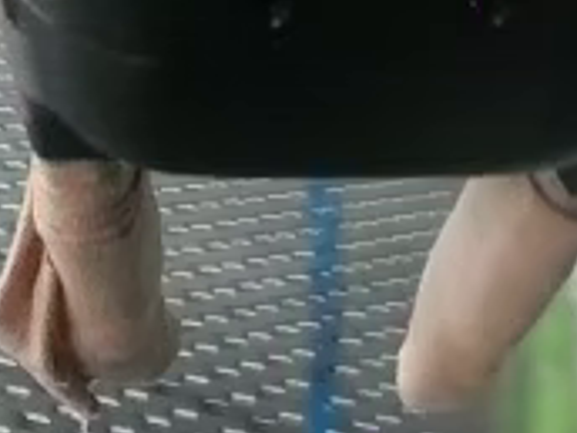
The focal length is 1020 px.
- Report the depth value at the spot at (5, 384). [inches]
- 14.2 inches.
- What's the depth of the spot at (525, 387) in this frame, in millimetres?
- 473 millimetres.
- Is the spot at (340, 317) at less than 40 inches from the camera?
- Yes.
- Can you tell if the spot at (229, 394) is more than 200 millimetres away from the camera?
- Yes.
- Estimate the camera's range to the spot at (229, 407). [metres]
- 0.389 metres.
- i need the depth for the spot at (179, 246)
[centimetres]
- 45.9 centimetres.
